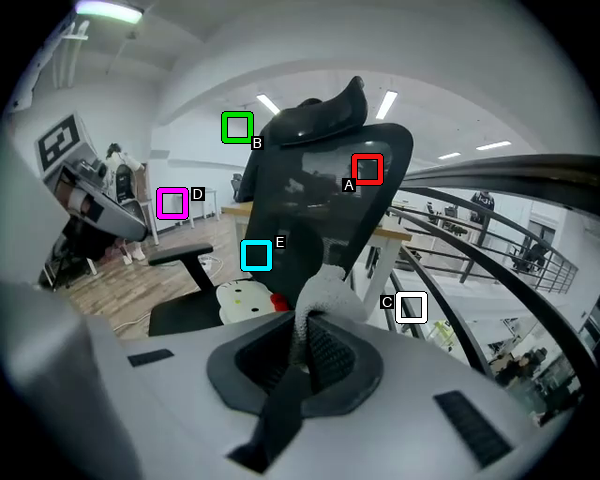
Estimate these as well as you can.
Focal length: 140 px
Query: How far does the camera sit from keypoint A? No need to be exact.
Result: 23 centimetres
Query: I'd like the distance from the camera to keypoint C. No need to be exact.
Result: 49 centimetres
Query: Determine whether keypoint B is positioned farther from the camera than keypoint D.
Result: yes
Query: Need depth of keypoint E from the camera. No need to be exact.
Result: 50 centimetres
